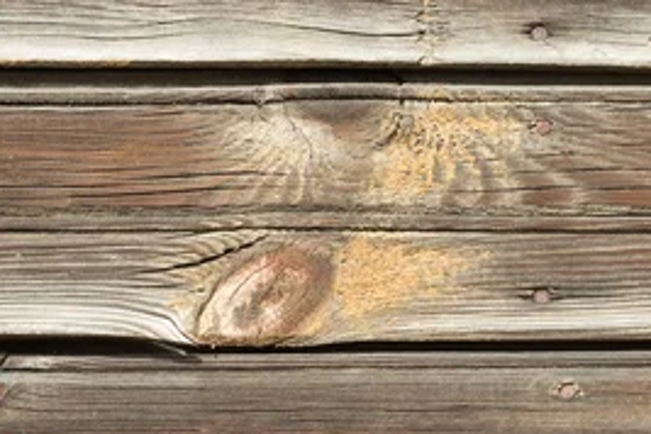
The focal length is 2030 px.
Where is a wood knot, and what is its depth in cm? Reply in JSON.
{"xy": [266, 298], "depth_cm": 71.5}
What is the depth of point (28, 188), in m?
0.713
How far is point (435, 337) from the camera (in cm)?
72.1
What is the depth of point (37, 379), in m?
0.727
